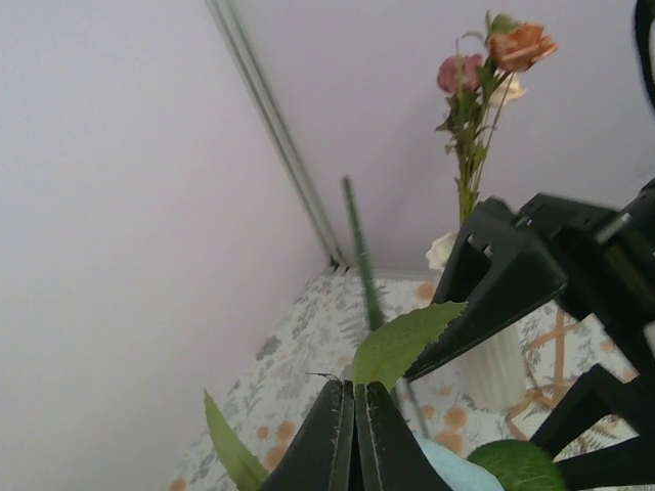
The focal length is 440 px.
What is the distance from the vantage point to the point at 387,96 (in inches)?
27.40

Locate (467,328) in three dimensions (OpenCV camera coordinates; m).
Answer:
(0.053, 0.032, 0.165)

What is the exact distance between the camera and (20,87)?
0.503 m

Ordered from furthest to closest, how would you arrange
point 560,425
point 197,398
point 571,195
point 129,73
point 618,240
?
1. point 197,398
2. point 571,195
3. point 129,73
4. point 560,425
5. point 618,240

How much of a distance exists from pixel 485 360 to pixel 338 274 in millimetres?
481

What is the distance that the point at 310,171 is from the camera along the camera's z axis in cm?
87.5

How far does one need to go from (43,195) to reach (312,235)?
0.519m

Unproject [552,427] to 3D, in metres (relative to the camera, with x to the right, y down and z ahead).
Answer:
(0.112, 0.090, 0.214)

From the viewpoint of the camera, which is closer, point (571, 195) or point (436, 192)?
point (571, 195)

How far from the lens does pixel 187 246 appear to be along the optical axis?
69.0 cm

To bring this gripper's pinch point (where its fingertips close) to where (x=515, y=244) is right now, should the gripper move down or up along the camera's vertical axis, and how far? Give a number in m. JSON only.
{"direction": "up", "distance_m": 0.034}

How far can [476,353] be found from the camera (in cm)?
49.6

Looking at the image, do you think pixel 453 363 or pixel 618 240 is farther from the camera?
pixel 453 363

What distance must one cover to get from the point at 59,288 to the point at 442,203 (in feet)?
1.927

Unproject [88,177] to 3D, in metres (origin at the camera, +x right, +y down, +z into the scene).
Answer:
(-0.299, -0.085, 0.566)

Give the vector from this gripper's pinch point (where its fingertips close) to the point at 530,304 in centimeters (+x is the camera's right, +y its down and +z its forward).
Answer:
(6.6, -1.3, 5.9)

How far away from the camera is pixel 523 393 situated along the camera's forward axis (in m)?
0.551

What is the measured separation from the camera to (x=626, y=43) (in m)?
0.505

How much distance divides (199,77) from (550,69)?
510 millimetres

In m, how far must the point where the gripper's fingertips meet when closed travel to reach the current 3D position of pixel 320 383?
0.639

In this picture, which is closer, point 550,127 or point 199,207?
point 550,127

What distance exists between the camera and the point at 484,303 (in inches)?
6.30

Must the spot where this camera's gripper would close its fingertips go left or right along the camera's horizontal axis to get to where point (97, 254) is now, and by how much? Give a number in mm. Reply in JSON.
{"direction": "left", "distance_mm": 300}

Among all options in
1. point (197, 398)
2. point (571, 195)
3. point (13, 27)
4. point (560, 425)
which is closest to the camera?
point (560, 425)

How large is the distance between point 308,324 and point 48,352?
1.367 feet

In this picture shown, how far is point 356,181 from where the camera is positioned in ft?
2.751

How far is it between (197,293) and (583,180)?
0.612 m
